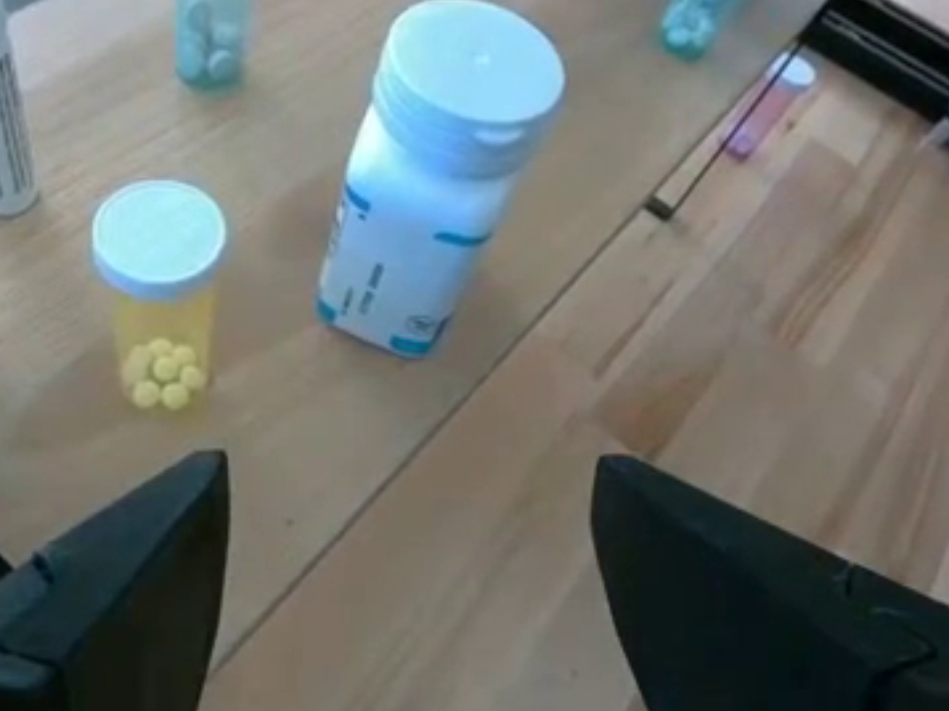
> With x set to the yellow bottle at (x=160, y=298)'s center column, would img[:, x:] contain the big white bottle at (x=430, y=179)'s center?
yes
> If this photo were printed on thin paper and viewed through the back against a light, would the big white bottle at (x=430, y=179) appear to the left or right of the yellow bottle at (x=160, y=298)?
left
